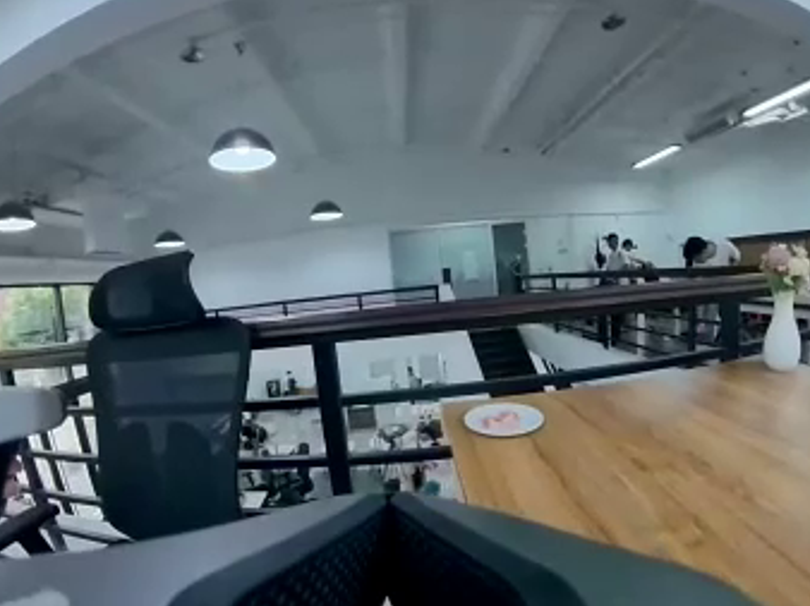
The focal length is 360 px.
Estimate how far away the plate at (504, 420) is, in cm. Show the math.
True size ≈ 15.5 cm
Edges: (463, 420), (542, 420)
Apparent size = 542 - 463 = 79 px
Distance = focal length · true size / apparent size = 360 · 15.5 / 79 = 70.6 cm
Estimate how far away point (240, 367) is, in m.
0.736
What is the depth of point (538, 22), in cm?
288.3
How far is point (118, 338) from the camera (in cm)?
79.1
